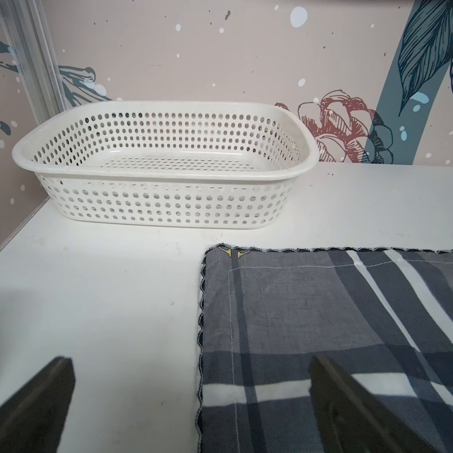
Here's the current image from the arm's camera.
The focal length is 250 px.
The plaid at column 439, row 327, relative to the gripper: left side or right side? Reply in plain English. In this image, the plaid at column 439, row 327 sits on the gripper's right.
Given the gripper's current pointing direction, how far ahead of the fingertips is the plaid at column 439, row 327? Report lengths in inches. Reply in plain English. Along where the gripper points, the separation between its tips and the plaid at column 439, row 327 is 4 in.
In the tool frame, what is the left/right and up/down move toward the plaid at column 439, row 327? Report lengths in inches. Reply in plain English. The sideways and vertical offset from the gripper's axis to the plaid at column 439, row 327 is 8 in right and 3 in down.
